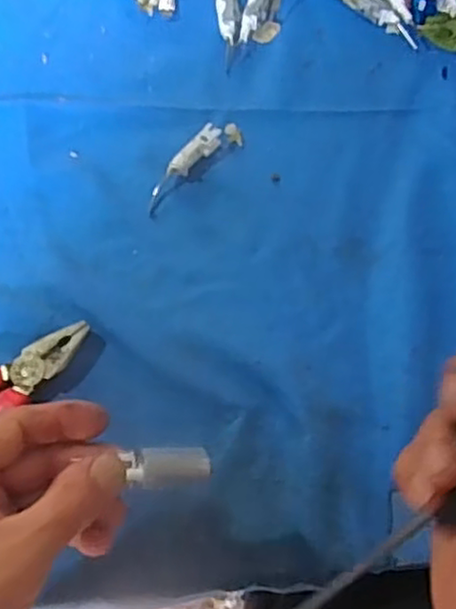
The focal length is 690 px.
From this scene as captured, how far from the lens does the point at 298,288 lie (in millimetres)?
481

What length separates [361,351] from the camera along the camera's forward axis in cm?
45.2

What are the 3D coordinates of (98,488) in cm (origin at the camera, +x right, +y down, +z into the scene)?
(-5.9, 8.5, 31.8)

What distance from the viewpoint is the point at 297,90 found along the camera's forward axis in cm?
56.2

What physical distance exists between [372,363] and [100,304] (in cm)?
18.6

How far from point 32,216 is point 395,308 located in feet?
0.88

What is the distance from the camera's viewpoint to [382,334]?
0.46 m

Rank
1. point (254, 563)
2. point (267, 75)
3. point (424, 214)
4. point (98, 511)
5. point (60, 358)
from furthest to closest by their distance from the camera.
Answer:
point (267, 75) → point (424, 214) → point (60, 358) → point (254, 563) → point (98, 511)

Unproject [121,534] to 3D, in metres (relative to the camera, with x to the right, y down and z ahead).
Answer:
(-0.061, 0.132, 0.394)

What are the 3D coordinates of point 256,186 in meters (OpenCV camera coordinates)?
(0.022, -0.089, 0.519)

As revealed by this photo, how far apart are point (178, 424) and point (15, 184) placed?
0.22 meters

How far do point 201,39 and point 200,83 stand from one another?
4.7 centimetres

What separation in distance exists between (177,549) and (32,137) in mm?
325

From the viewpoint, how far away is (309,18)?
59.9 centimetres

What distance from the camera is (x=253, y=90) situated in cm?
55.9

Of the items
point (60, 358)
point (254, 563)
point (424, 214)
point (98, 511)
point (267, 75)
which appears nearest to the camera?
point (98, 511)

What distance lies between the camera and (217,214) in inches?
20.02

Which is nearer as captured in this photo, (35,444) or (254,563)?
(35,444)

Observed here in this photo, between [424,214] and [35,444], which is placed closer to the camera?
[35,444]

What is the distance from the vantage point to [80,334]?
447mm

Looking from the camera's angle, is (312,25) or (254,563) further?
(312,25)

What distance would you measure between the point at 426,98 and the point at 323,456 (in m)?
0.31

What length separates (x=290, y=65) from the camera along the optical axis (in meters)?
0.57
